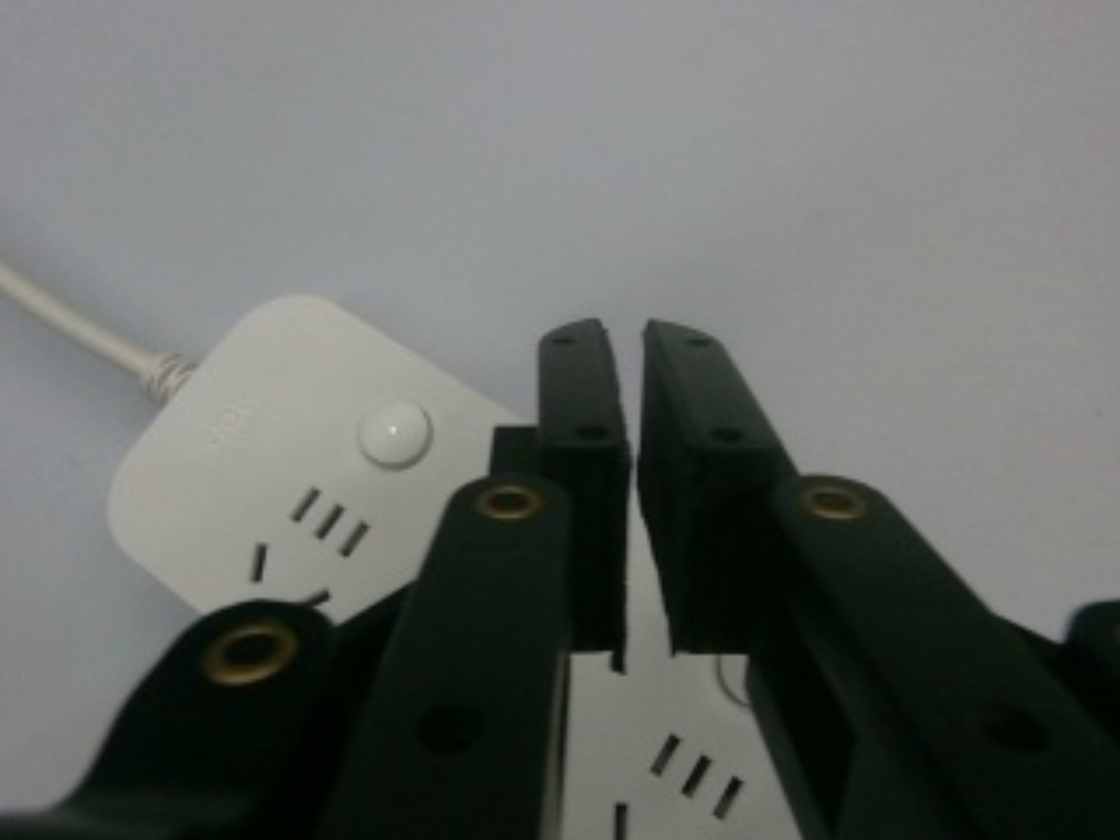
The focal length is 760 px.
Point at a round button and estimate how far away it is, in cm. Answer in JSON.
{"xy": [397, 425], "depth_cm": 15.8}
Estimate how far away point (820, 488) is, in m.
0.079
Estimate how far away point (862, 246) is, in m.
0.204
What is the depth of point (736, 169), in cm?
21.3
